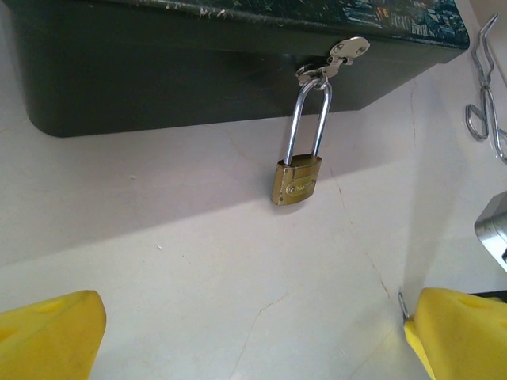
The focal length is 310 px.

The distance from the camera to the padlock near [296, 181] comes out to 7.0 inches.
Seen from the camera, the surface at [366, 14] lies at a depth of 5.4 inches.
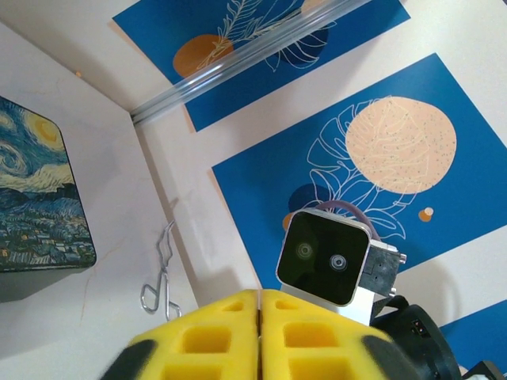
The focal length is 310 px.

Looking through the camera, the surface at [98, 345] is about 14.7 inches away.
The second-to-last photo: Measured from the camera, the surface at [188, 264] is 6.0 inches away.
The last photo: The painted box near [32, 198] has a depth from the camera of 10.8 inches.
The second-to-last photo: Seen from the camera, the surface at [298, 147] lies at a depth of 8.4 inches.
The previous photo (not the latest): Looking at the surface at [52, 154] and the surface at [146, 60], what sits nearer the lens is the surface at [146, 60].
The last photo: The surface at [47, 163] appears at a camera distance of 12.2 inches.
